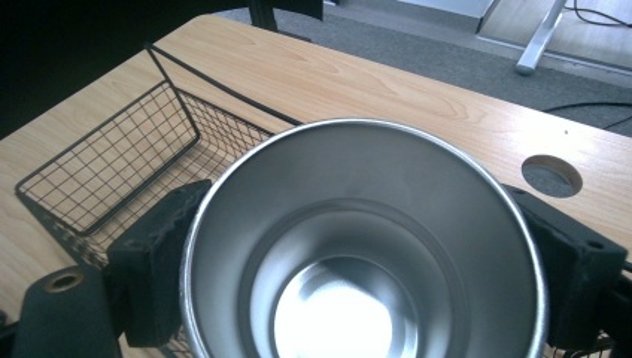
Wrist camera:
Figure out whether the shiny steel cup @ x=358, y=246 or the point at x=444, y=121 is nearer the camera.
The shiny steel cup @ x=358, y=246

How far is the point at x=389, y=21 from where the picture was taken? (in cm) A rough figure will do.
172 centimeters

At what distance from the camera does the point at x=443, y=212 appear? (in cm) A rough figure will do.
9 centimeters

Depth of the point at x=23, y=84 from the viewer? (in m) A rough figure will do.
0.80 meters

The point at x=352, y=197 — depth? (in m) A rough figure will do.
0.10 meters

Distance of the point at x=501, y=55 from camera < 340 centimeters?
Yes

